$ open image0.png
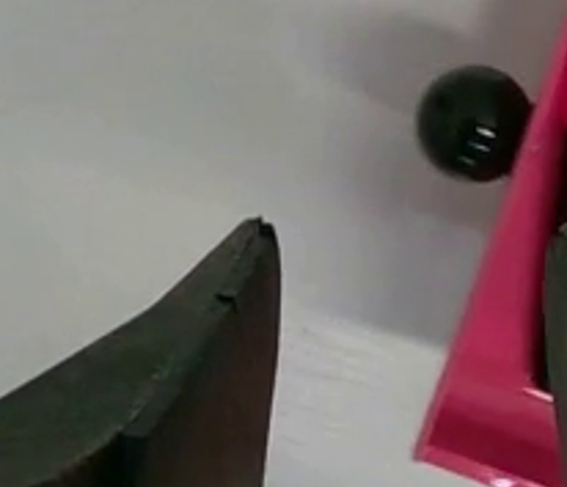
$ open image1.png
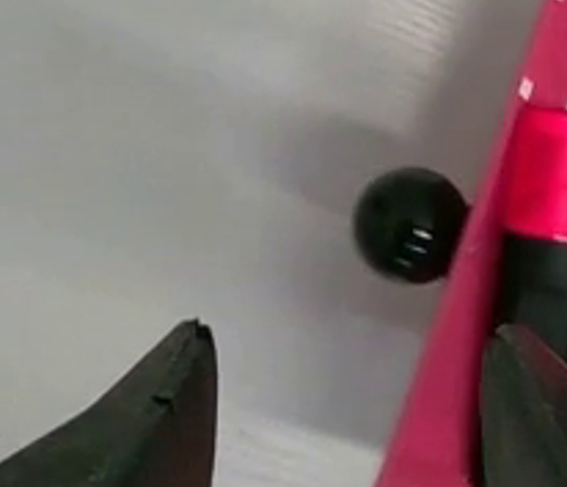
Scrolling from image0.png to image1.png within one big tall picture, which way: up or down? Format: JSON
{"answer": "up"}

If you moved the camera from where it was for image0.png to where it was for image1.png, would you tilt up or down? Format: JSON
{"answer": "up"}

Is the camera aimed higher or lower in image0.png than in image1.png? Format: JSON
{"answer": "lower"}

